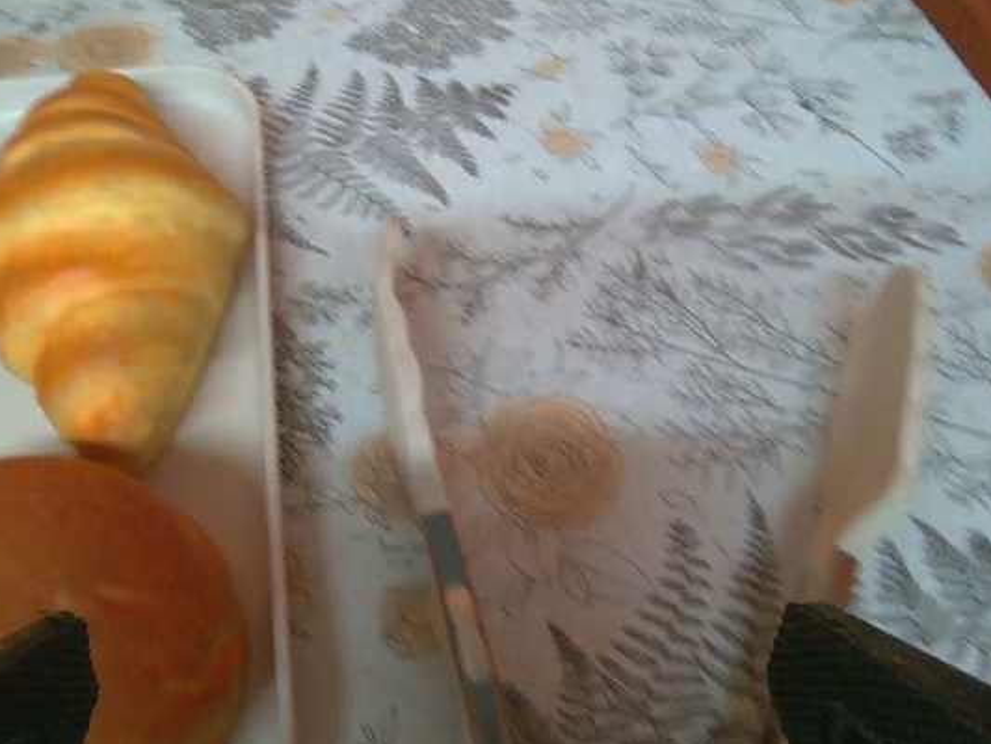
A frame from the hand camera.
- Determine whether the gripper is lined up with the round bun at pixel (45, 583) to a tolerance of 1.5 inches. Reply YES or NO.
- NO
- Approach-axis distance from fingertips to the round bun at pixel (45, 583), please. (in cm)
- 3.3 centimeters
